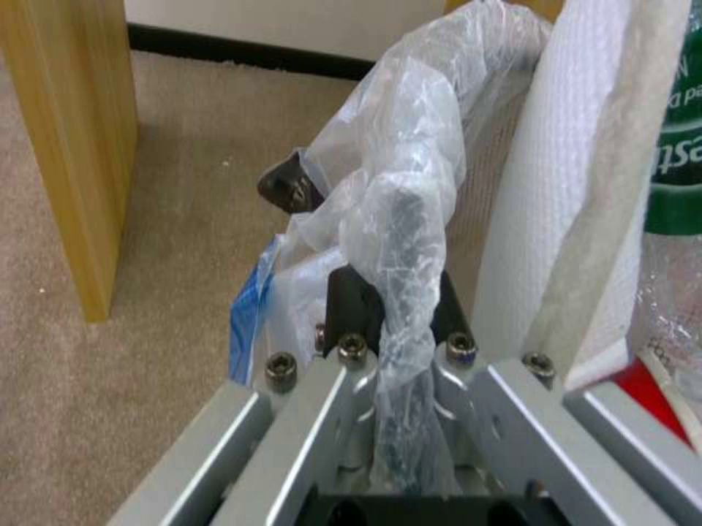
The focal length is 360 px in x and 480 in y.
Of pixel (517, 283) and pixel (156, 402), the camera is farther from pixel (156, 402).
Of pixel (66, 140) and pixel (327, 214), the camera is farther from pixel (66, 140).
Of pixel (108, 407) and pixel (496, 110), the camera is farther from pixel (108, 407).
From the viewpoint of this photo, pixel (76, 409) is 40 centimetres away.
The segment joining pixel (76, 409) and pixel (156, 402) has a length of 8 centimetres.
